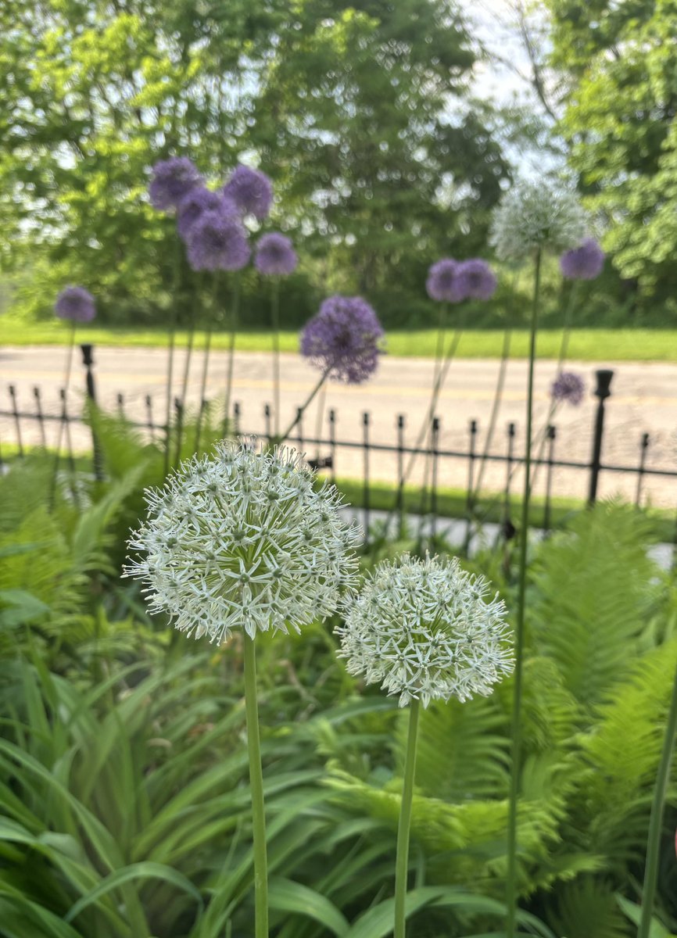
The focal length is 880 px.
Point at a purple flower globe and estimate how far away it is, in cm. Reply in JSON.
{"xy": [344, 338], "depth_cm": 110.7}
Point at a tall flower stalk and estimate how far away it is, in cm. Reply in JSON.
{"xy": [73, 314], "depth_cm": 174.2}
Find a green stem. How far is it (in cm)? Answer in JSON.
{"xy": [172, 353], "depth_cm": 136.6}
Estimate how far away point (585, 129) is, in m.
2.13
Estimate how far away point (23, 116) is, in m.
2.25
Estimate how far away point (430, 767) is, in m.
1.09
